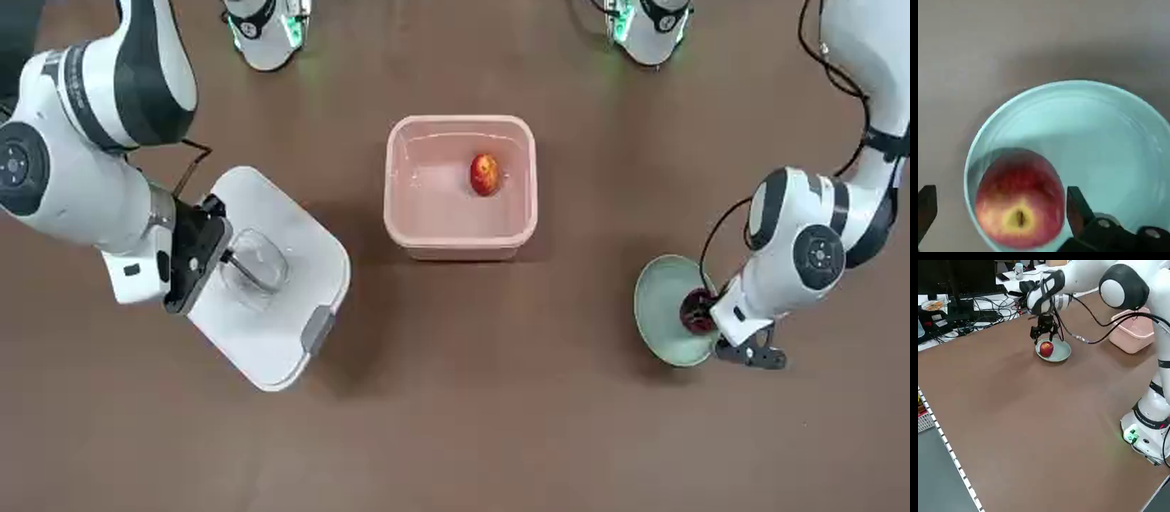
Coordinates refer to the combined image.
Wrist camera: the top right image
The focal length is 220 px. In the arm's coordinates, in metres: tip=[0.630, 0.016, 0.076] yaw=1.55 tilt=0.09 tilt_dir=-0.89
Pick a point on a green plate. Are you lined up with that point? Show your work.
Green plate: pixel (1105, 143)
Where the gripper would land: (1004, 185)
Gap right in the image ≈ 0.091 m
Gap up in the image ≈ 0.013 m
Image right, in the arm's axes = (cos(yaw), sin(yaw)) = (cos(1.55), sin(1.55)) = (0.021, 1.000)
Image up, in the arm's axes = (-sin(yaw), cos(yaw)) = (-1.000, 0.021)
Move = gap right × image right + gap up × image up = 0.091 × (0.021, 1.000) + 0.013 × (-1.000, 0.021) = (-0.011, 0.091) m
New position = tip + move = (0.630, 0.016) + (-0.011, 0.091) = (0.619, 0.107) m
Distance to move = √((-0.011)² + 0.091²) = 0.092 m
Lined up (within 0.02 m)? 0.092 ≥ 0.02, so no
